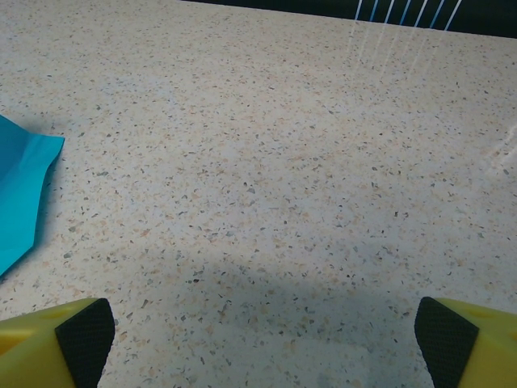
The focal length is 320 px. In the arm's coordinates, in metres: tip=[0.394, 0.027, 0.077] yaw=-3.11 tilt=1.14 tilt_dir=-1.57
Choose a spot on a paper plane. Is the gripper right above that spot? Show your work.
Paper plane: at (19, 190)
Going straight down, the gripper lands at: (255, 365)
Error right in the image ≈ -0.150 m
Error up in the image ≈ 0.097 m
Image right, in the arm's axes = (cos(yaw), sin(yaw)) = (cos(-3.11), sin(-3.11)) = (-1.000, -0.032)
Image up, in the arm's axes = (-sin(yaw), cos(yaw)) = (0.032, -1.000)
Move = error right × image right + error up × image up = -0.150 × (-1.000, -0.032) + 0.097 × (0.032, -1.000) = (0.153, -0.092) m
Goal = tip + move = (0.394, 0.027) + (0.153, -0.092) = (0.547, -0.065) m
Length of the move = √(0.153² + (-0.092)²) = 0.179 m
Lined up (within 0.02 m)? 0.179 ≥ 0.02, so no
